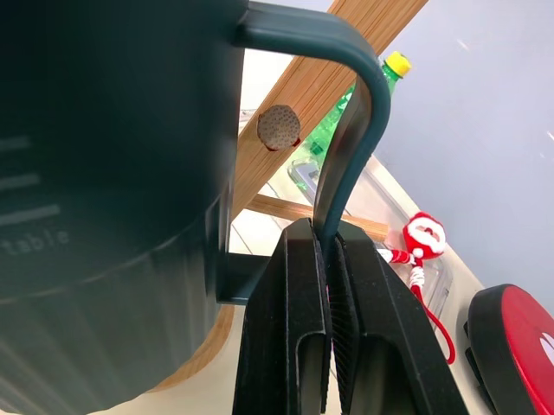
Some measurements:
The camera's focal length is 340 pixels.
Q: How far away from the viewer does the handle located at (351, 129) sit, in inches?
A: 2.9 inches
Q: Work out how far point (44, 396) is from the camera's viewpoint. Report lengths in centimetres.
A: 7.9 centimetres
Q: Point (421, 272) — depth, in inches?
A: 16.6 inches
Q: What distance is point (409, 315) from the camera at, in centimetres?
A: 6.1 centimetres
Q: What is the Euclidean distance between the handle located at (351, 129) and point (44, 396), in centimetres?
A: 9.3 centimetres
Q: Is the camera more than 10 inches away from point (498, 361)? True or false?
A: true
